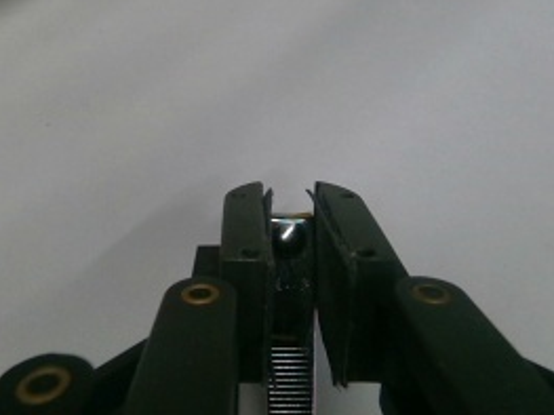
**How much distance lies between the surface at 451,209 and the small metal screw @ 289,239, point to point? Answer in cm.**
6.4 cm

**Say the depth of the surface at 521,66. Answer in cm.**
16.2 cm

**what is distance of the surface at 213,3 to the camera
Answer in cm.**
15.6 cm

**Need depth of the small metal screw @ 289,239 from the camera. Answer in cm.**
9.2 cm

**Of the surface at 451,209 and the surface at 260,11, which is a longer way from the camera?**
the surface at 260,11

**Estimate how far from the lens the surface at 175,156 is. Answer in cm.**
13.0 cm

